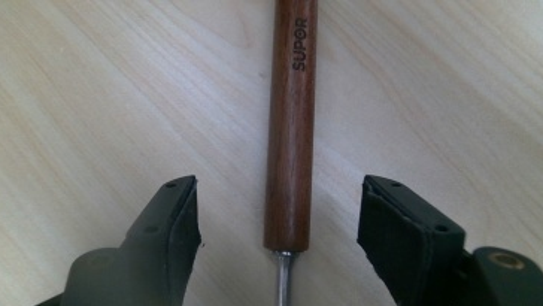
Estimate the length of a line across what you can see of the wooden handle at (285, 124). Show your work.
Actual size ≈ 1.6 cm
Endpoints: (270, 124), (313, 126)
Size in the image = sqrt((313 - 270)^2 + (126 - 124)^2) = 43 px
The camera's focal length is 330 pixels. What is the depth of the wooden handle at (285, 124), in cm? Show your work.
Depth = focal length * actual size / size in the image = 330 * 1.6 / 43 = 12.3 cm
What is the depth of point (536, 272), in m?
0.061
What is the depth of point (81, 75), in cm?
14.4
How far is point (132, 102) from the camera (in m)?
0.141
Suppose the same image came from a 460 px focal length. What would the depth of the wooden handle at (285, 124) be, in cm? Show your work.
Depth = focal length * actual size / size in the image = 460 * 1.6 / 43 = 17.1 cm
